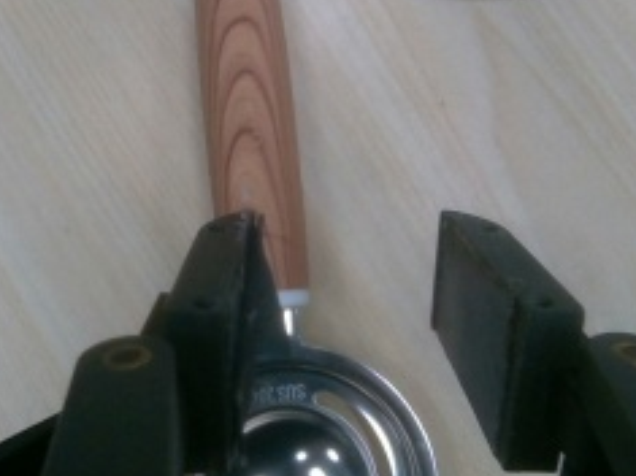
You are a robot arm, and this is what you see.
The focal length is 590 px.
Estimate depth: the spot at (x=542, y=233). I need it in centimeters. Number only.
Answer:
16.6
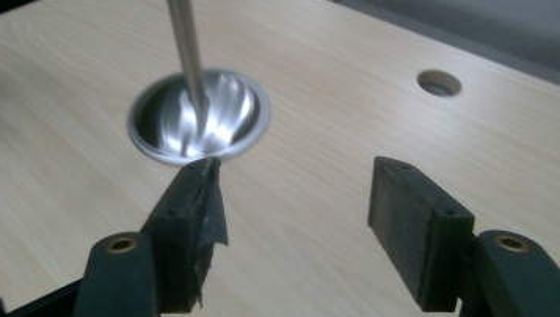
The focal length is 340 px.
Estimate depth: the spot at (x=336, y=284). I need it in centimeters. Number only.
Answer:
25.1
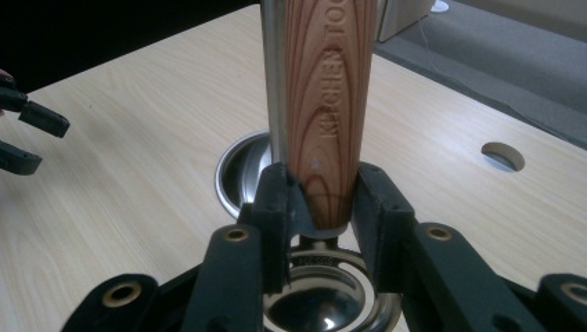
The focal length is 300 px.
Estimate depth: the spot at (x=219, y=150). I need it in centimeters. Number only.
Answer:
37.1
